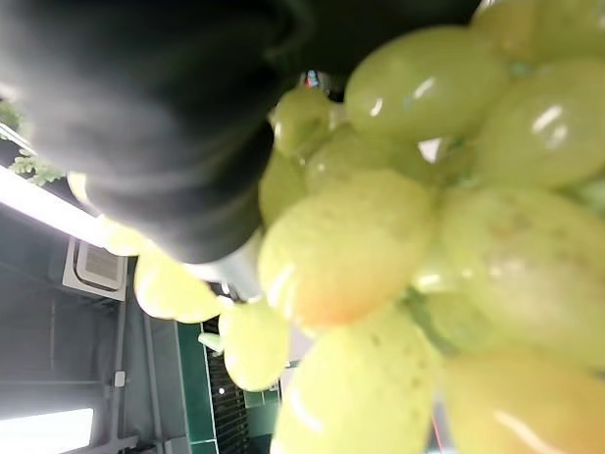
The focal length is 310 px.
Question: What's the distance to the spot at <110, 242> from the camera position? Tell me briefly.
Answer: Close to 9.9cm.

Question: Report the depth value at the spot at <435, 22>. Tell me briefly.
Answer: Around 6.4cm.

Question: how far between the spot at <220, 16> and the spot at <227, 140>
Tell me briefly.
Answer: Around 1.7cm.

